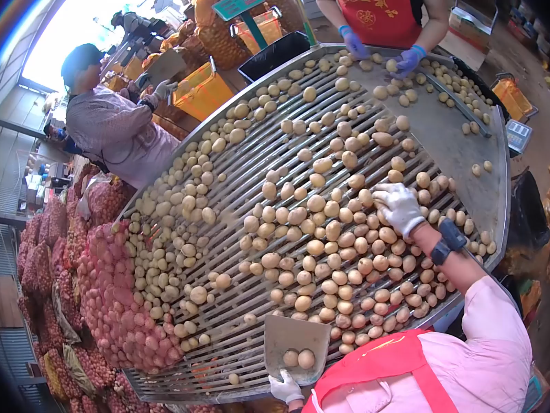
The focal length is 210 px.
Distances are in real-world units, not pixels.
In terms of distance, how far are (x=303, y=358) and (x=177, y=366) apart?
0.553 metres

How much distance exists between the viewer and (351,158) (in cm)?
51.8

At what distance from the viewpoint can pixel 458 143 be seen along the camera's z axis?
0.408m

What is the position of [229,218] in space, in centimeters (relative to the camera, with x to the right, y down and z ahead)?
(-13.5, 3.4, 62.3)

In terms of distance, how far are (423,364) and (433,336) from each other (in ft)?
0.280

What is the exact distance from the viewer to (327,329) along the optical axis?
42.7cm

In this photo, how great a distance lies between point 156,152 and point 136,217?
0.316m

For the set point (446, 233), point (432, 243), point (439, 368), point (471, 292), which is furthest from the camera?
point (432, 243)

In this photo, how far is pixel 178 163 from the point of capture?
68.2cm

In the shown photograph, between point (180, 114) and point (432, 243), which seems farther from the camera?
point (180, 114)

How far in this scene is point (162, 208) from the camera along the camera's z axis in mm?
637

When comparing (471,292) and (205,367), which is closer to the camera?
(471,292)

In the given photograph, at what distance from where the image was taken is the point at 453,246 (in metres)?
0.284

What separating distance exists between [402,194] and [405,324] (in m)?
0.336

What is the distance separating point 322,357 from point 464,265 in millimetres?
401

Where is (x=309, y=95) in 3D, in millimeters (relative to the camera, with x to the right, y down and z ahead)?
(105, -351, 592)

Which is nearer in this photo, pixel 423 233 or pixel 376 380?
pixel 376 380

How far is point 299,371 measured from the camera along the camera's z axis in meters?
0.459

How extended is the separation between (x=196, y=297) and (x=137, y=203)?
1.431 feet

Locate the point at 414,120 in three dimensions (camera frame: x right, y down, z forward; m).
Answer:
(0.403, -0.258, 0.481)

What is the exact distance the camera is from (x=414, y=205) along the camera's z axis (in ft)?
1.246

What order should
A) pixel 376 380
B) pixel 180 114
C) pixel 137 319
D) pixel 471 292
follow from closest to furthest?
1. pixel 376 380
2. pixel 471 292
3. pixel 137 319
4. pixel 180 114

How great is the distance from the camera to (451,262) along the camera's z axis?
0.937 ft
